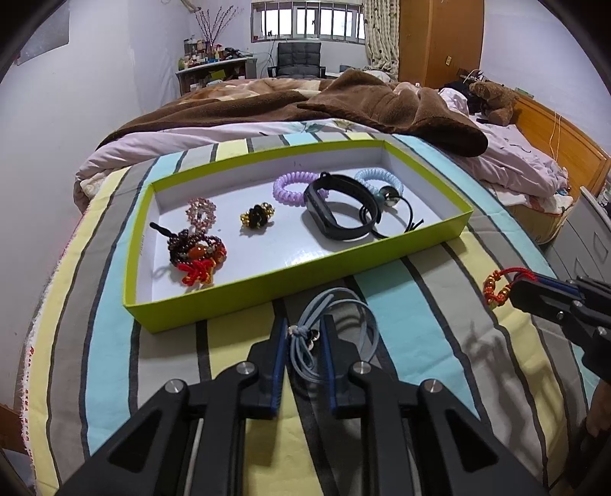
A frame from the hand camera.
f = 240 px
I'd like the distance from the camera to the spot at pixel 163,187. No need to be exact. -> approximately 20 cm
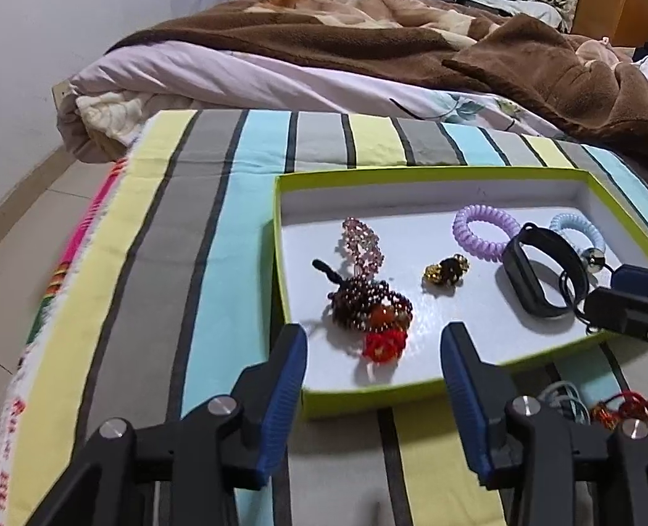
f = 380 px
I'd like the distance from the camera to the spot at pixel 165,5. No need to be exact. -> approximately 137 cm
